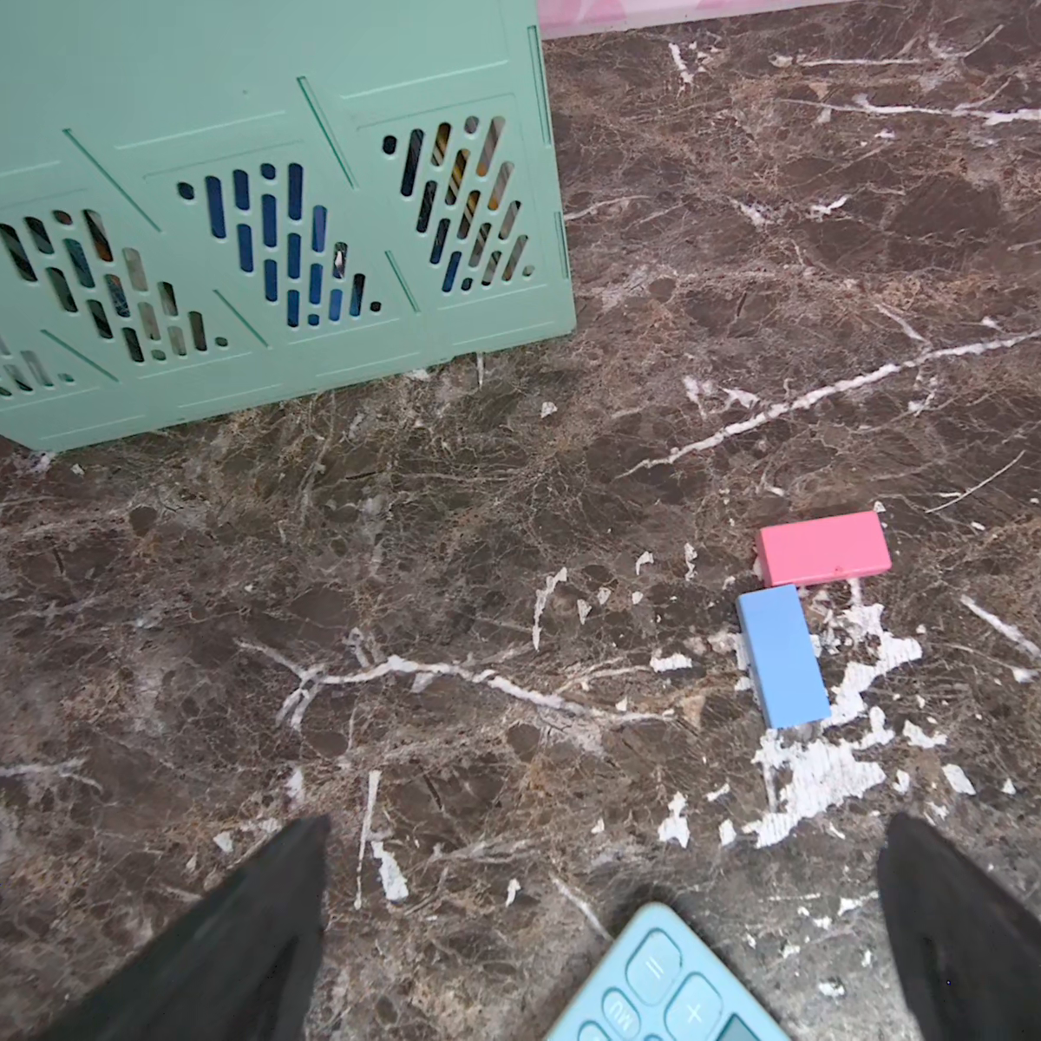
Question: Suppose something hits the calculator on the side opposite the pink block seen at (832, 547). Does the calculator move left or right in the image?
Answer: right

Question: If the camera pans left, will the pink block seen at (832, 547) drift toward the middle of the frame?
Answer: no

